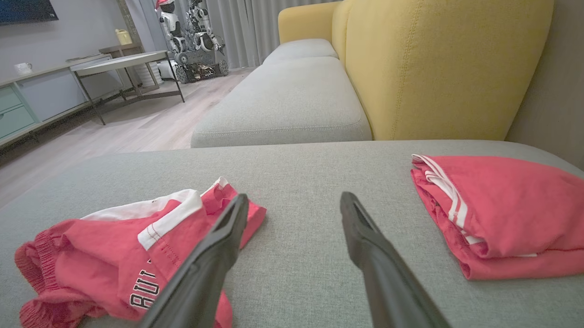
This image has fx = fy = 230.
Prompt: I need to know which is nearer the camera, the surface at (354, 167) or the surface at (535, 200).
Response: the surface at (535, 200)

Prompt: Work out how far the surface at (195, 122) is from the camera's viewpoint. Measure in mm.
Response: around 1816 mm

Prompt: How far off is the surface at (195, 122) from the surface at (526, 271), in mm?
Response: around 1939 mm

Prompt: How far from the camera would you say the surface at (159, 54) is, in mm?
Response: around 2089 mm

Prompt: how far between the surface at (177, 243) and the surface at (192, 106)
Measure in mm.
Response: around 2225 mm

